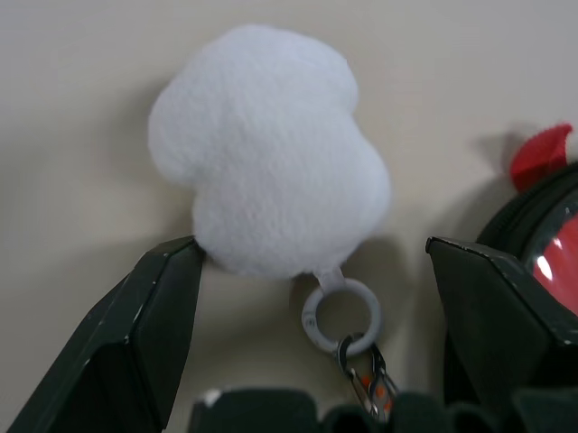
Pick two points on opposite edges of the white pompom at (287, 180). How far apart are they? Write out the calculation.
Real span ≈ 9.0 cm
Edge pixels: (212, 41), (373, 340)
Span in pixels = √((373 − 212)² + (340 − 41)²) = 340 px
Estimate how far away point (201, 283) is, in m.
0.105
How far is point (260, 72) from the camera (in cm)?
8.4
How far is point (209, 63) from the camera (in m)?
0.084
